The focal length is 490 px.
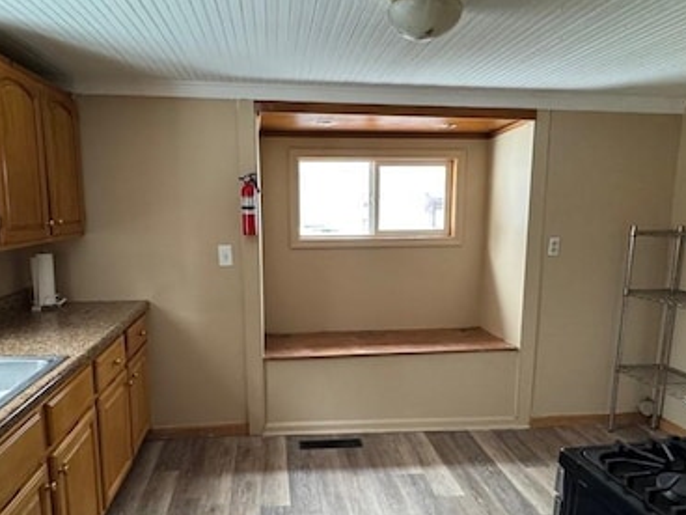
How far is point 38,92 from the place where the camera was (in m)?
2.33

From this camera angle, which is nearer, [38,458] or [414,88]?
[38,458]

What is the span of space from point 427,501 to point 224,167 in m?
2.19

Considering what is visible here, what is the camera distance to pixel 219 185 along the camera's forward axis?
2.97 meters

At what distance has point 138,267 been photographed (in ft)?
9.64

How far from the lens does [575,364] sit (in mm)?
3381

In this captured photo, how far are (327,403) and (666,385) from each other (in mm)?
2223

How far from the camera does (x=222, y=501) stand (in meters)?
2.40

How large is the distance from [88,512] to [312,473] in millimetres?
1186

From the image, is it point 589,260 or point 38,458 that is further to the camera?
point 589,260

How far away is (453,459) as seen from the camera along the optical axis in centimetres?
289

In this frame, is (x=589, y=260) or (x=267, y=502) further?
(x=589, y=260)

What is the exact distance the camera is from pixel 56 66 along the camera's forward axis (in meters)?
2.55

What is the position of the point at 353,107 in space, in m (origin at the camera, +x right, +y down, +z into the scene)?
(0.05, -0.89, 3.05)

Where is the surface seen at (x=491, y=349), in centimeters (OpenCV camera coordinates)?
(99, 64, 331)

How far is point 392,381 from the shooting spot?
127 inches

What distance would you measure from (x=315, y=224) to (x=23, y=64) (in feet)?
6.73

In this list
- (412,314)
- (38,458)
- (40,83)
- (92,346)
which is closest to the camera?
(38,458)

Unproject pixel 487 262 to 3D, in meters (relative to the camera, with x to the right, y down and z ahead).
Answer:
(1.11, 0.06, 3.87)

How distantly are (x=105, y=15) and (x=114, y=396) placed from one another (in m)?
1.62

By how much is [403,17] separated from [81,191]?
6.92ft

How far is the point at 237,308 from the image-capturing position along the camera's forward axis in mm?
3033

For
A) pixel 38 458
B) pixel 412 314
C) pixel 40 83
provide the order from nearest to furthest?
1. pixel 38 458
2. pixel 40 83
3. pixel 412 314
